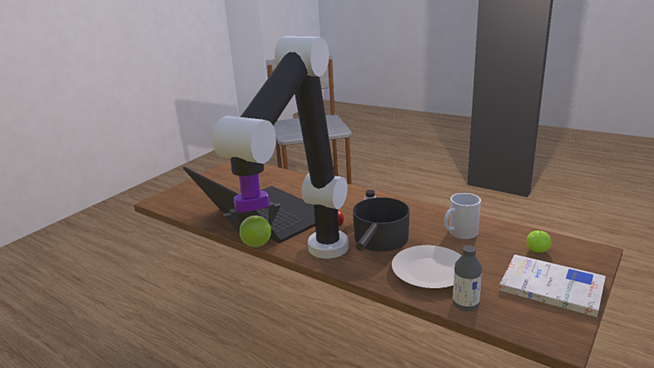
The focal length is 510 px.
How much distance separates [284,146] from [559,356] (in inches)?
81.61

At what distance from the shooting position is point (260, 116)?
1067 millimetres

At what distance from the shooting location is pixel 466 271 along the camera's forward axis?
1.17 meters

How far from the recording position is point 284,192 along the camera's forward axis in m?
1.86

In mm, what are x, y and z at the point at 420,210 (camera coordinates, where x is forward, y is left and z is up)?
(1698, -314, -88)

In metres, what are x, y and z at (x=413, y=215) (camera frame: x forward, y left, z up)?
(1.669, -0.287, -0.103)

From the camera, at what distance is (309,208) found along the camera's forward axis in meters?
1.73

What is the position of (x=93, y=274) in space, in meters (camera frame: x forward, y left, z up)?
(2.585, 1.186, -0.459)

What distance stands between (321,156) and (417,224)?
1.505 ft

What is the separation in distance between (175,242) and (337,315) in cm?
112.2

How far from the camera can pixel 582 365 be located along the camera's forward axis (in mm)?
1041

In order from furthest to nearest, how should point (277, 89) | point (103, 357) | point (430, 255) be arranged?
point (103, 357), point (430, 255), point (277, 89)

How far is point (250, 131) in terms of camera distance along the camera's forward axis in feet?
3.33

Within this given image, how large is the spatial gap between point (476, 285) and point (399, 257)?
0.897 feet

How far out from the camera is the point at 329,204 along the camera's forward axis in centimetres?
139.0

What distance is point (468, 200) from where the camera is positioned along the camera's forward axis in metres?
1.55

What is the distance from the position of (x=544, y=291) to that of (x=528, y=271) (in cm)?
9.0

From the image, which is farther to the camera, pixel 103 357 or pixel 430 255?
pixel 103 357

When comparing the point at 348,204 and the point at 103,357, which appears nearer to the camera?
the point at 348,204

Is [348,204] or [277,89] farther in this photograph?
[348,204]

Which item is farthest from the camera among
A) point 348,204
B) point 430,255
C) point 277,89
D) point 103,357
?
point 103,357

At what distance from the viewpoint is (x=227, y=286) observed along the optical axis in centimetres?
241.9

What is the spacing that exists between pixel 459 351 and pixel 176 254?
154.6 cm
